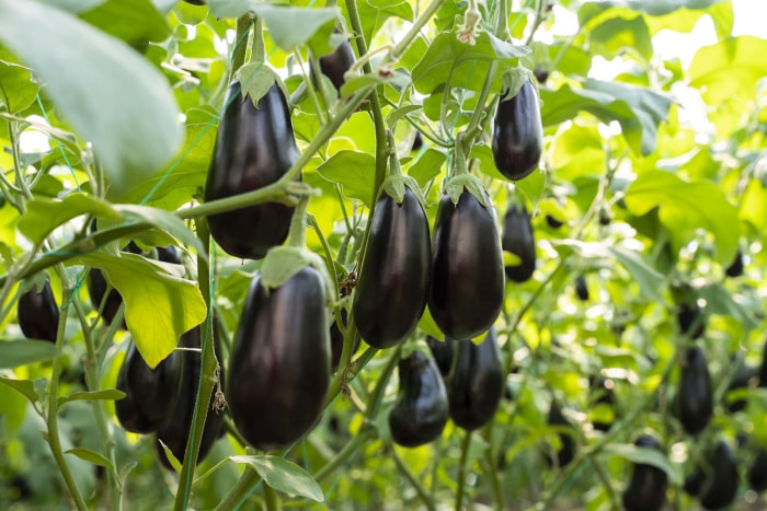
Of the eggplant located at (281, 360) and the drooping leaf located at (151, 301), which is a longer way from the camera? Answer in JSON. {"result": "drooping leaf"}
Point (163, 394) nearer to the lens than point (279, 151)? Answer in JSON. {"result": false}
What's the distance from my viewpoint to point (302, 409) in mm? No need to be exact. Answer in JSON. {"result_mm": 1063}
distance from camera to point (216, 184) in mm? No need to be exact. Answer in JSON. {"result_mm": 1157}
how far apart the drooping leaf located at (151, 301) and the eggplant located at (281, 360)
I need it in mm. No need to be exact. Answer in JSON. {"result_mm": 291}
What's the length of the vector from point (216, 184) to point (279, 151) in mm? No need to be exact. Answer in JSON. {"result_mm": 68}
